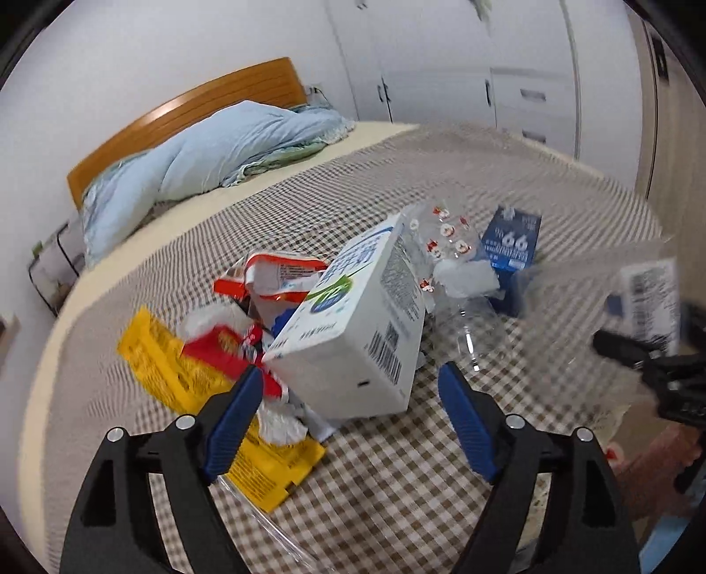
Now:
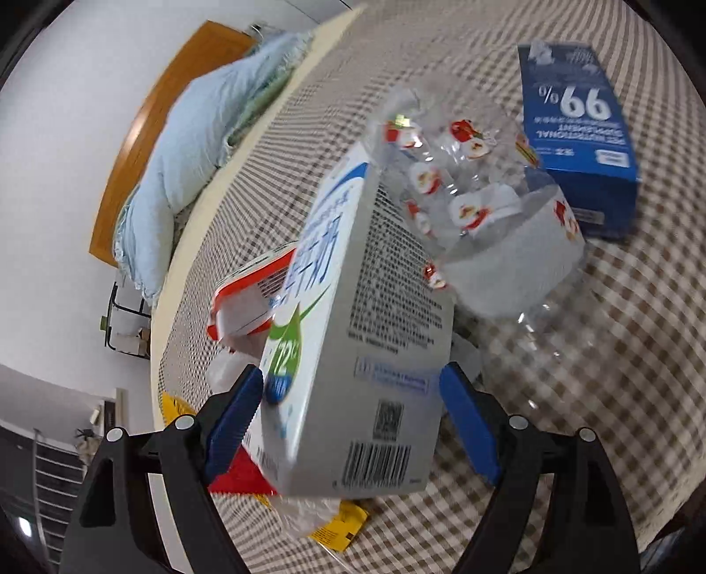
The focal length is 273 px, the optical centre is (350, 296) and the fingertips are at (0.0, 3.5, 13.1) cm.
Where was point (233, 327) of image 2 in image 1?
[256, 284]
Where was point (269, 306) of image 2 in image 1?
[282, 285]
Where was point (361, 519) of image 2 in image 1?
[311, 464]
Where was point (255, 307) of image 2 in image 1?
[273, 281]
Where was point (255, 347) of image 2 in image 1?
[264, 308]
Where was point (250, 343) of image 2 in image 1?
[261, 303]
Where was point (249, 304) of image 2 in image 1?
[270, 276]
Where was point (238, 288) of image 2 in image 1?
[269, 260]
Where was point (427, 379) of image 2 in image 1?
[410, 336]
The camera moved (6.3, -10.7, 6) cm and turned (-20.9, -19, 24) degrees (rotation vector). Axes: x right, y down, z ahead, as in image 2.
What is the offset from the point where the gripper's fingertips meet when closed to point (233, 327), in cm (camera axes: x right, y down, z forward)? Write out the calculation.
In image 1: (256, 284)
Lens distortion: small
Corrected for the turn = (256, 284) rotated by (20.9, 19, -24) degrees = (328, 206)
Disparity in y = 206 - 327 = -121 px
Pixels from centre = 206 - 296 = -90 px
Depth = (focal length * move down - pixels from centre * move ahead) / disparity = (273 * (-10.7) - (-90) * 6) / (-121) = (-2921.1 - (-540)) / (-121) = -2381.1 / (-121) = 19.7 cm
Right of the camera: about -9.0 cm
Down from the camera: about 2.4 cm
Offset = (right, down, depth) - fingertips = (-9.0, 2.4, 19.7) - (0.0, 3.5, 13.1) = (-9.0, -1.1, 6.6) cm
If I closed now, would that point be between the fingertips? no
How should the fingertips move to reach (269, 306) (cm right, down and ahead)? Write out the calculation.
In image 1: (282, 285)
Lens distortion: small
Corrected for the turn = (282, 285) rotated by (20.9, 19, -24) degrees = (351, 195)
Disparity in y = 195 - 306 = -111 px
Pixels from centre = 195 - 296 = -101 px
Depth = (focal length * move down - pixels from centre * move ahead) / disparity = (273 * (-10.7) - (-101) * 6) / (-111) = (-2921.1 - (-606)) / (-111) = -2315.1 / (-111) = 20.9 cm
Right of the camera = (x - centre x) * depth / focal length = (269 - 350) * 20.9 / 273 = -6.2 cm
Down from the camera = (y - centre y) * depth / focal length = (306 - 296) * 20.9 / 273 = 0.8 cm
Offset = (right, down, depth) - fingertips = (-6.2, 0.8, 20.9) - (0.0, 3.5, 13.1) = (-6.2, -2.7, 7.8) cm
If I closed now, would that point be between the fingertips? no
